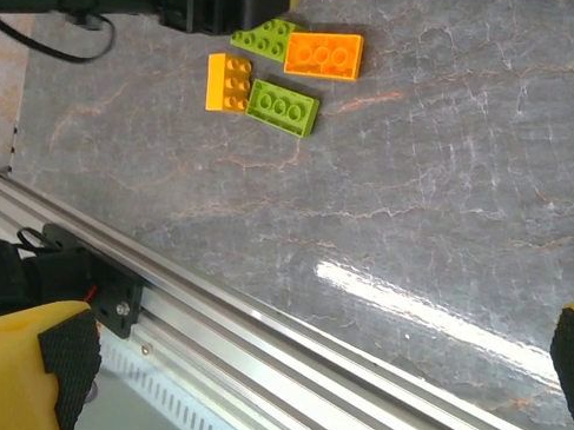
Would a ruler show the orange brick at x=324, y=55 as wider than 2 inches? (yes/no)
No

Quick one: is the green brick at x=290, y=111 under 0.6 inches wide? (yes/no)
No

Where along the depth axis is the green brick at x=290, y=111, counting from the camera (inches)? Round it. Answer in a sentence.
It's about 15 inches away.

